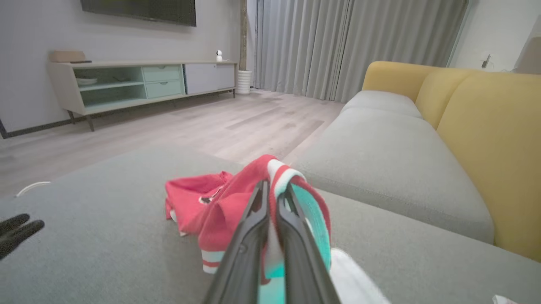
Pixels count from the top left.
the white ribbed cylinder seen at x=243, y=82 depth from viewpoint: 332.9 centimeters.
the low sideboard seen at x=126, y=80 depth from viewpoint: 189.0 centimeters.
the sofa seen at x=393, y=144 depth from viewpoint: 78.9 centimeters.
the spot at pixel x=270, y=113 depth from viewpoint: 251.2 centimeters.
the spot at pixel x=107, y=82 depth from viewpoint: 175.1 centimeters.
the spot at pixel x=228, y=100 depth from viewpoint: 299.8 centimeters.
